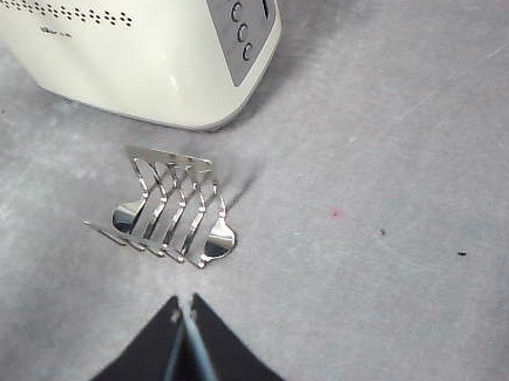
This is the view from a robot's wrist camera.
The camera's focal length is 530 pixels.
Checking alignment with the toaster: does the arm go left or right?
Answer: left
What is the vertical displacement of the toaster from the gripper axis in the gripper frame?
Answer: 5.8 centimeters up
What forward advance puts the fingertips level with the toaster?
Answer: ~27.3 centimeters
